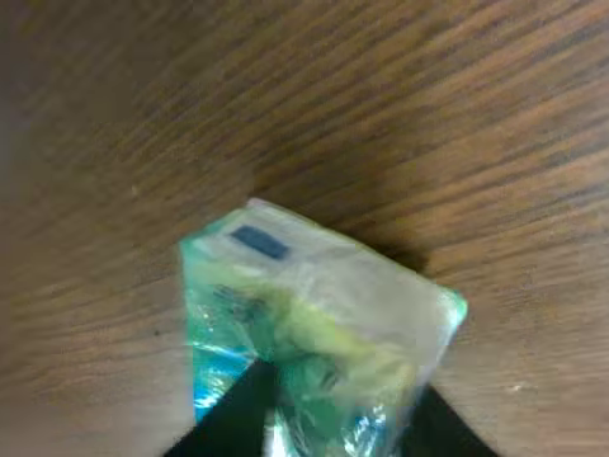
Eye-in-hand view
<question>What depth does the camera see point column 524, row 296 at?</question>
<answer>0.077 metres, roughly.</answer>
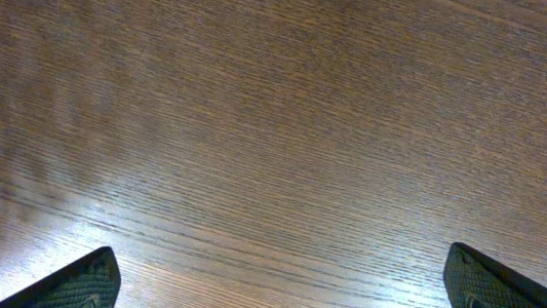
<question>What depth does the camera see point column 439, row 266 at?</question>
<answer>0.173 metres, roughly.</answer>
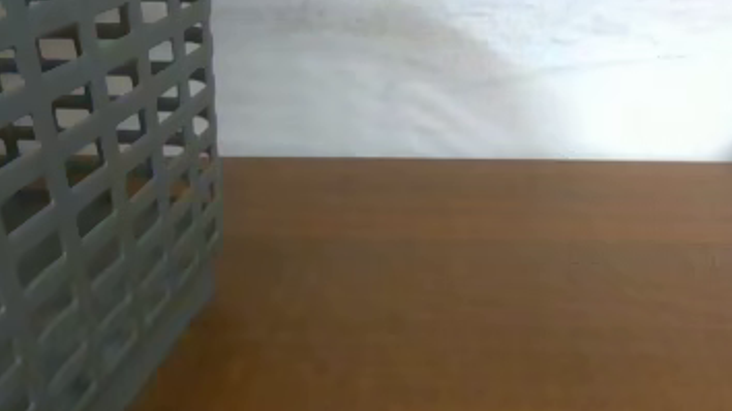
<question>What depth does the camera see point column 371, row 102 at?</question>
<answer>0.625 metres, roughly.</answer>
